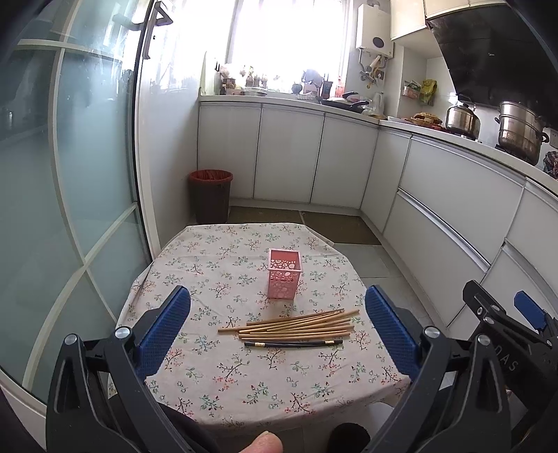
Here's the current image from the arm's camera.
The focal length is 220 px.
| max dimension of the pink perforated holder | 12.2 centimeters. |
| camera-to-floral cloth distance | 30.4 centimeters. |
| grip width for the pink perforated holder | 6.9 centimeters. |
